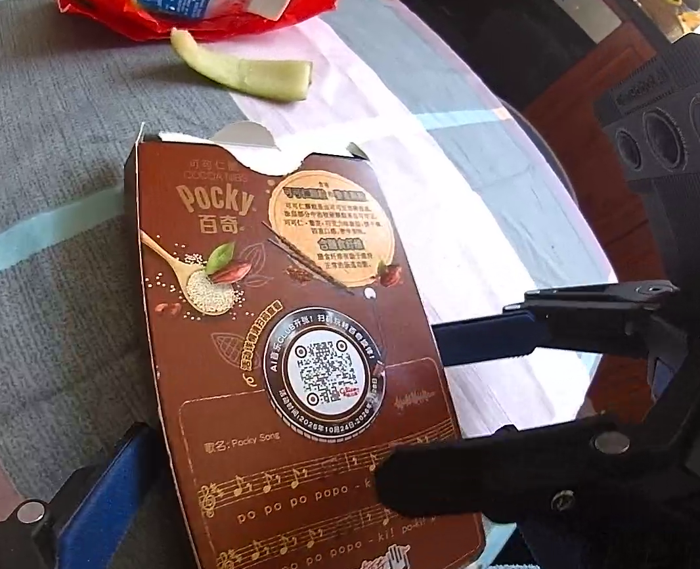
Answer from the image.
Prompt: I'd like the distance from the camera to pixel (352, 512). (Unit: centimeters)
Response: 10.5 centimeters

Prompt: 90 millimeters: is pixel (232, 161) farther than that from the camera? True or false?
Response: True

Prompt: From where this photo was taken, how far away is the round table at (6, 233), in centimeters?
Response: 10.0 centimeters

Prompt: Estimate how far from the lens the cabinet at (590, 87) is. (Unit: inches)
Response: 26.2 inches

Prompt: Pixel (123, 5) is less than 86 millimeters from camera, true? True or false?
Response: False

